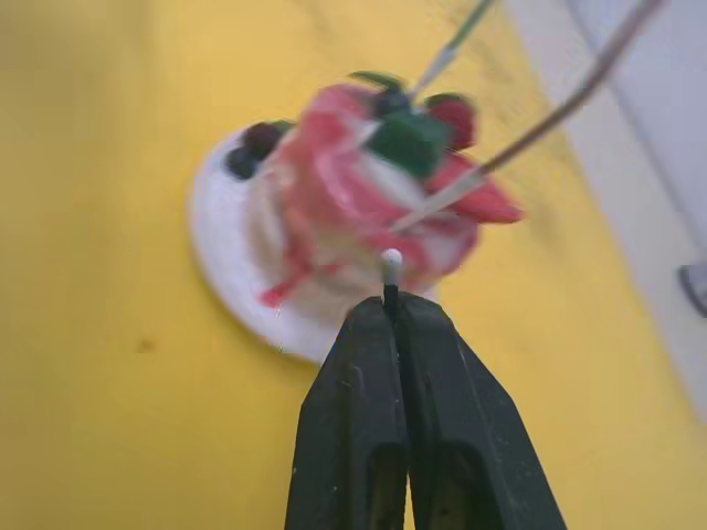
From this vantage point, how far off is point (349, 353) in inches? 2.9 in.
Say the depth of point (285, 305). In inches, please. Looks like 6.3 in.
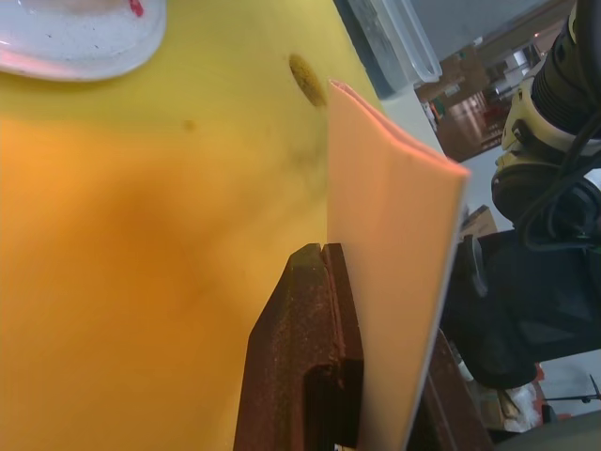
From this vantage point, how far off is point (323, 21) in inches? 12.6 in.
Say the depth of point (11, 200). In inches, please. Looks like 3.7 in.
